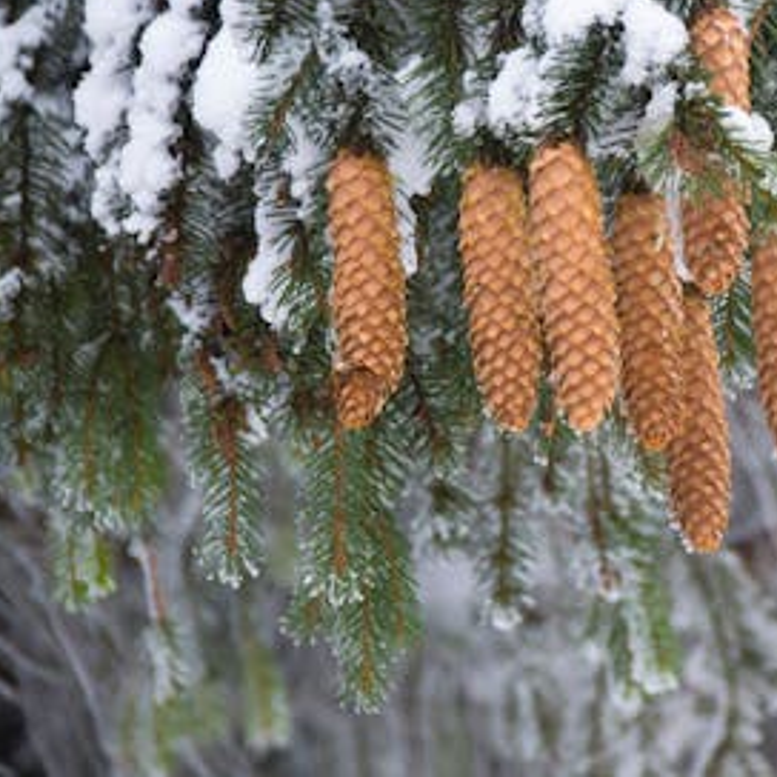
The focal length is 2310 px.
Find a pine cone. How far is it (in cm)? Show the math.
Position in the image: (572, 281)
Endpoints: (558, 141), (589, 429)
Size in the image = √((589 − 558)² + (429 − 141)²) = 290 px
Physical size ≈ 12.0 cm
Distance = focal length × physical size / size in the image = 2310 × 12.0 / 290 = 95.6 cm
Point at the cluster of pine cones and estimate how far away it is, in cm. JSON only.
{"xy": [667, 312], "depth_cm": 99.2}
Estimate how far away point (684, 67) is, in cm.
98.7
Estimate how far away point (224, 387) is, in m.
1.221
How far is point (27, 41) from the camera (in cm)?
129.3
